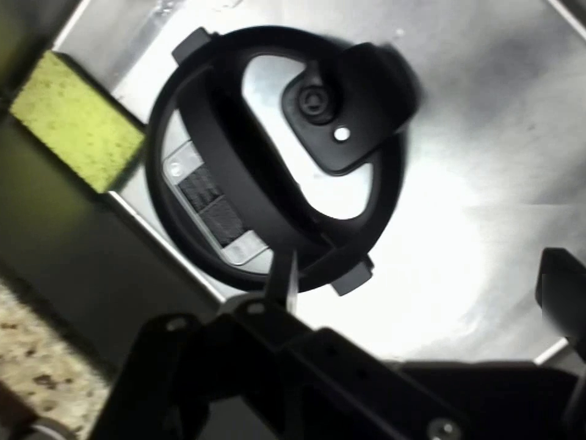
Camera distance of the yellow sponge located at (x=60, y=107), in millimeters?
I'd estimate 406 millimeters.
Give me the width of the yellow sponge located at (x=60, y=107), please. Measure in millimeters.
Probably around 72 millimeters.
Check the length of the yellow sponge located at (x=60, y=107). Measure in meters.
About 0.117 meters.
